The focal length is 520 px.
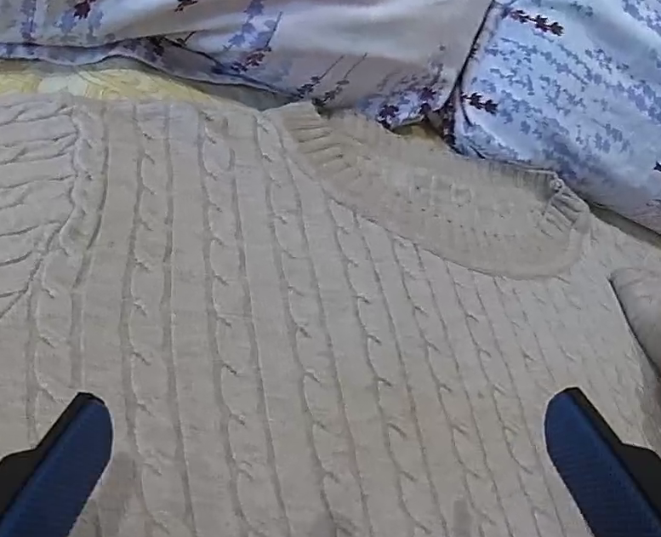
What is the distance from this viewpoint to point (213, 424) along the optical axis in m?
0.153

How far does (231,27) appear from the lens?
240mm

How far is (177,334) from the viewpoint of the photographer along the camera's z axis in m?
0.167

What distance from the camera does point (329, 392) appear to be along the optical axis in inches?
7.01

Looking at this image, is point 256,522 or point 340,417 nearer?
point 256,522

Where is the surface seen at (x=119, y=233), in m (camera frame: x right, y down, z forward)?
(-0.077, -0.012, 0.179)

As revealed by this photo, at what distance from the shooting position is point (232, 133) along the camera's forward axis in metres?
0.237

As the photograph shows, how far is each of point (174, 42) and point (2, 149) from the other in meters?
0.115

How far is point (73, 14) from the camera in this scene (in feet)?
0.689

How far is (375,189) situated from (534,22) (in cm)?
16.0

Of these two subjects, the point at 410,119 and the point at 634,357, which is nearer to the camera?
the point at 634,357

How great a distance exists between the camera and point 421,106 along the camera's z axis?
0.305 m

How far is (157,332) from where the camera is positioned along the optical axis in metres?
0.164

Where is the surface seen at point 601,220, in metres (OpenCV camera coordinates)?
(0.195, -0.033, 0.340)

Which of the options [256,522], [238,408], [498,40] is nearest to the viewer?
[256,522]

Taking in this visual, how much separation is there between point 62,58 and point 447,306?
0.763 feet
